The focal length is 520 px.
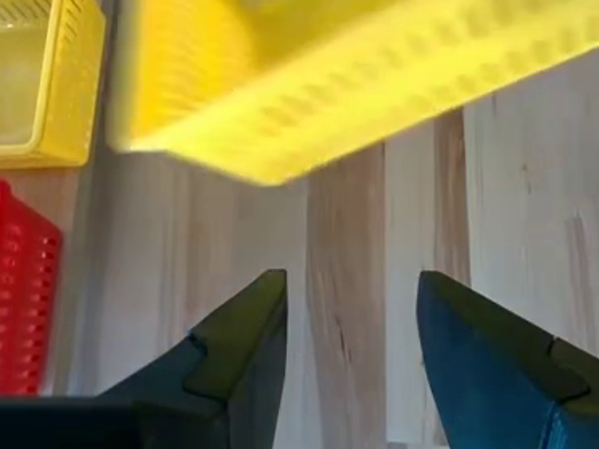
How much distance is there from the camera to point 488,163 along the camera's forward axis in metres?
0.278

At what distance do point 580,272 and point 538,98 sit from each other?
0.315 feet

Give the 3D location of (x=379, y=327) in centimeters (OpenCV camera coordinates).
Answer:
(4.2, 5.4, 27.4)

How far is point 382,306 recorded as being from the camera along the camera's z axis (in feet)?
0.906

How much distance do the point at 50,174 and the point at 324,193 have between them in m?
0.180

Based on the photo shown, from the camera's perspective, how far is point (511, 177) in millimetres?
274

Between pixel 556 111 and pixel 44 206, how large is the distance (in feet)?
1.021

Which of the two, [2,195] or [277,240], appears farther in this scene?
[277,240]

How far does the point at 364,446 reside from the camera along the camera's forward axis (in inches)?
10.42

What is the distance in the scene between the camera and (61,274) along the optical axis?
0.319 metres

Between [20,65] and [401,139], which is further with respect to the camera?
[20,65]

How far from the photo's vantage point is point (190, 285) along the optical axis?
304 millimetres

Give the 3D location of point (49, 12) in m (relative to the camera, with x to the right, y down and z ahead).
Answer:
(-0.167, -0.142, 0.346)

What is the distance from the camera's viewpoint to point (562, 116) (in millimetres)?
274

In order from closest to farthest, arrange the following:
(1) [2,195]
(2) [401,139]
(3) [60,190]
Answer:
(1) [2,195] < (2) [401,139] < (3) [60,190]

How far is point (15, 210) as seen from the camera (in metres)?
0.267

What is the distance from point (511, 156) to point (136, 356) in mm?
237

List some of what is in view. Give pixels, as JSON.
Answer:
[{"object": "held basket", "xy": [392, 23]}]
